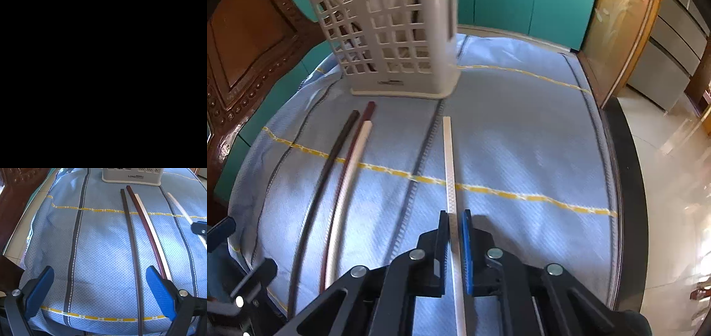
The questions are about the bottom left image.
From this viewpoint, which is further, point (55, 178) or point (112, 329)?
point (55, 178)

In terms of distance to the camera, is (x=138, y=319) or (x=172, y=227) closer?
(x=138, y=319)

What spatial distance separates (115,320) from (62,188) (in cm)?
24.1

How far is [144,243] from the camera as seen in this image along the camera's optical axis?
0.567 ft

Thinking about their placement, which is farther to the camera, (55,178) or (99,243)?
(55,178)

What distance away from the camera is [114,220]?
190 mm

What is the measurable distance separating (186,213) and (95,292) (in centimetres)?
21.6

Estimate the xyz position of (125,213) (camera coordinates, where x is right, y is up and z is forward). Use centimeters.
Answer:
(3.7, 6.2, 19.7)

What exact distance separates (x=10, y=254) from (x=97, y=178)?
0.708 metres

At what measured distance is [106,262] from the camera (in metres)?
0.159

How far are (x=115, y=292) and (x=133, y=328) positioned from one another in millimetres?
53

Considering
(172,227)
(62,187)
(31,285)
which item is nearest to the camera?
(31,285)

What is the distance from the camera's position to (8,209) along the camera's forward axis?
10.0 cm

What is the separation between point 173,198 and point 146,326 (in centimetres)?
24.2

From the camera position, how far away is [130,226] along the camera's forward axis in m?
0.186

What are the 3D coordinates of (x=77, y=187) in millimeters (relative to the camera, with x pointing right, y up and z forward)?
(-53, 128, 225)

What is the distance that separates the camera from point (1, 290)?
0.100m

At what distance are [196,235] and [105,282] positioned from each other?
17.3 centimetres

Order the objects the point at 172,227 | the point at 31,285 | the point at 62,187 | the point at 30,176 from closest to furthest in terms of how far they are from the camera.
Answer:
the point at 31,285 < the point at 30,176 < the point at 172,227 < the point at 62,187

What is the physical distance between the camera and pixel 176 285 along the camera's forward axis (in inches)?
5.64

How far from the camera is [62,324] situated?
14.7 cm

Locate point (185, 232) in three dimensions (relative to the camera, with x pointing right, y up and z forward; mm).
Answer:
(139, 27, 179)

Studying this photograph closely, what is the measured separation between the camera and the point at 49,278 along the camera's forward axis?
100 millimetres
